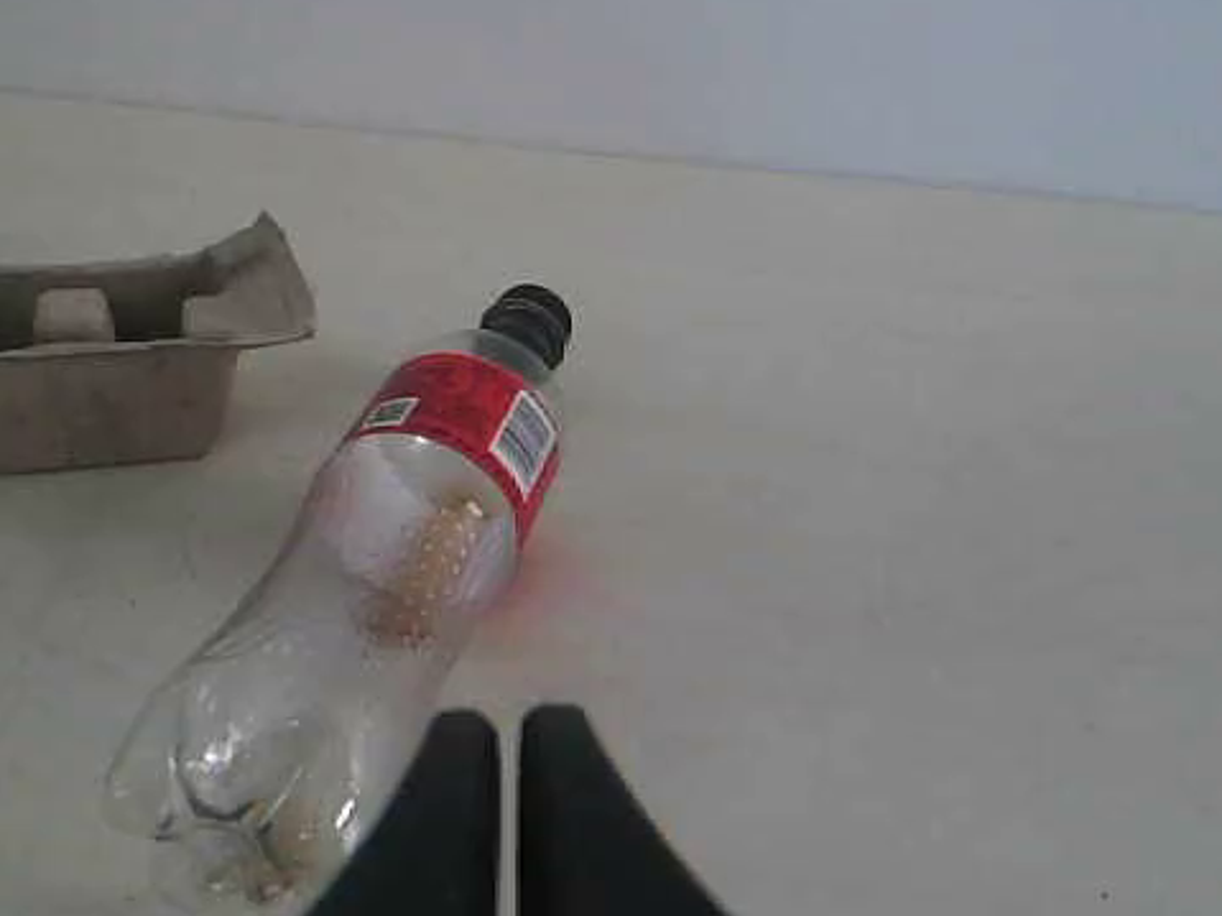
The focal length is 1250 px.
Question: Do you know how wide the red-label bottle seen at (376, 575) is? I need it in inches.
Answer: About 2.3 in.

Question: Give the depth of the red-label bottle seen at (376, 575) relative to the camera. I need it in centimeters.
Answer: Roughly 32.8 cm.

